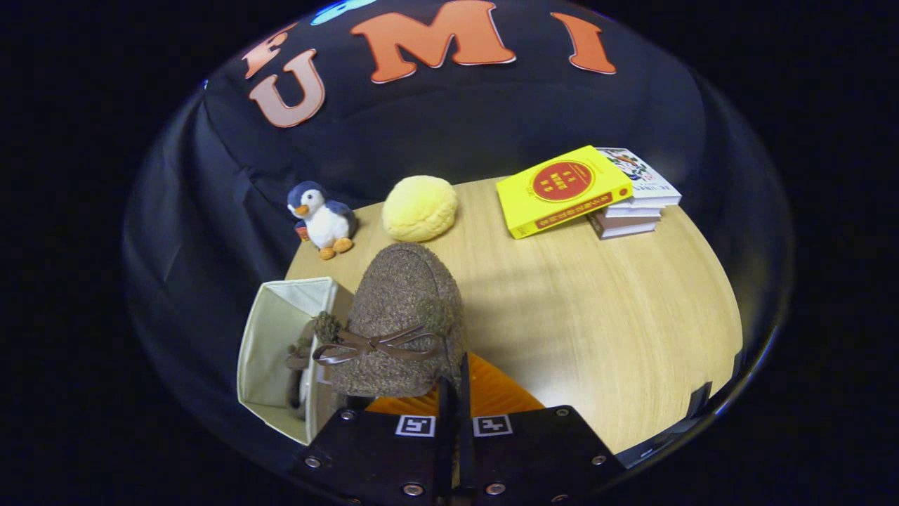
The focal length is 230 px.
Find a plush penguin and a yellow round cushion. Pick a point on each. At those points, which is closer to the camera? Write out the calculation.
Plush penguin: at (322, 219), depth ~ 48.9 cm
Yellow round cushion: at (419, 208), depth ~ 43.0 cm
Comparison: 43.0 < 48.9
Answer: yellow round cushion
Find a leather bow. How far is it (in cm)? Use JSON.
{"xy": [373, 344], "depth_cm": 11.4}
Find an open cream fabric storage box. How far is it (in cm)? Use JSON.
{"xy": [271, 352], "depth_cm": 27.4}
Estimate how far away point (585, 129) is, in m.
0.457
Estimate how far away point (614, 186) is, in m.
0.327
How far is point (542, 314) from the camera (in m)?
0.343
